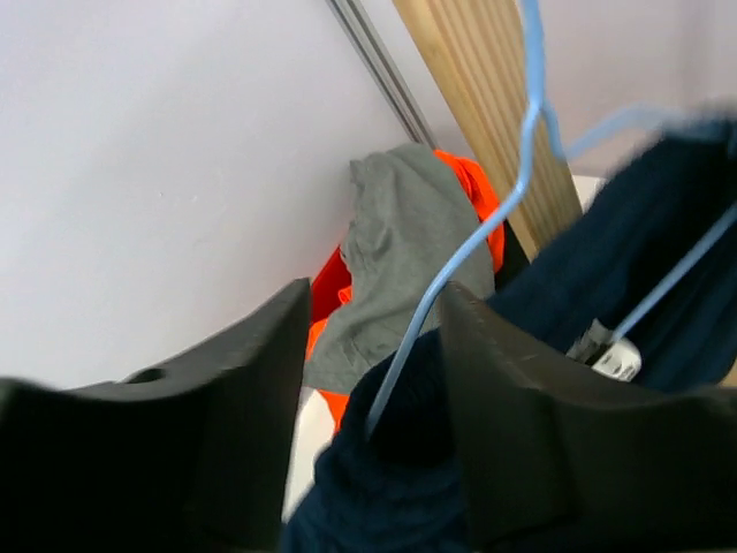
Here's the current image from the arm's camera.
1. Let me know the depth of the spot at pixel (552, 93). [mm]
564
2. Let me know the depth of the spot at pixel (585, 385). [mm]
68
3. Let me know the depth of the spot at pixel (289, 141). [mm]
666
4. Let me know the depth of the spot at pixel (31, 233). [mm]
465
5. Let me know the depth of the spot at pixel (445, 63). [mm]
194
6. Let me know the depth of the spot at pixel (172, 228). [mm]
566
